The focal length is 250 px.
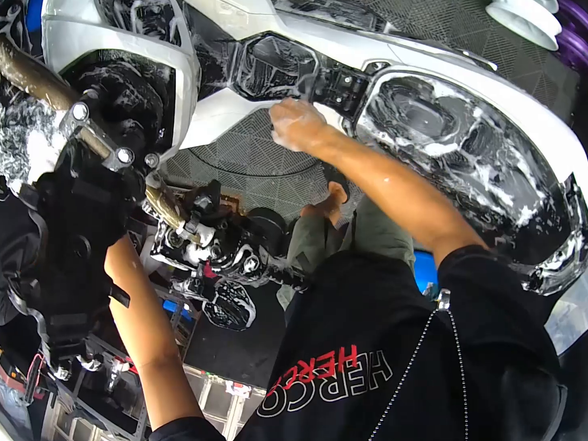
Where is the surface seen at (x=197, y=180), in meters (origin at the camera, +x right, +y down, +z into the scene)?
(-0.671, -0.281, 1.616)

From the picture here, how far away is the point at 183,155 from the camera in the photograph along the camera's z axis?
1.475 m

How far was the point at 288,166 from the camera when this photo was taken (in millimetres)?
1404

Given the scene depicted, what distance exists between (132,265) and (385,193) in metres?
0.353

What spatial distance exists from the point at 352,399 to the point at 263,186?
1.439m

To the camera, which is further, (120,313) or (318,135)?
(318,135)

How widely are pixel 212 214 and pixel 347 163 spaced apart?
0.678 feet

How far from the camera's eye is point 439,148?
2.078ft

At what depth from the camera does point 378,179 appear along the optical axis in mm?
340

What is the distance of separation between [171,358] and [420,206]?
1.339 feet

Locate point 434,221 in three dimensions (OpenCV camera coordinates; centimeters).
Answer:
(18.7, 0.0, 29.3)

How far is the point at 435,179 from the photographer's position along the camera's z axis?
64.4 cm

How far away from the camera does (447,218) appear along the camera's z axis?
0.285 m

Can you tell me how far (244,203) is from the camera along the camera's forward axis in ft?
5.426

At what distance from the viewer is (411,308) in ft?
0.782

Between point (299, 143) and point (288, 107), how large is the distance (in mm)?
71

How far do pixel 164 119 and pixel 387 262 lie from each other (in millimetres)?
503

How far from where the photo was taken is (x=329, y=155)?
0.366 metres

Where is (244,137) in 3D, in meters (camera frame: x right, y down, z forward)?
(-0.275, -0.460, 1.309)
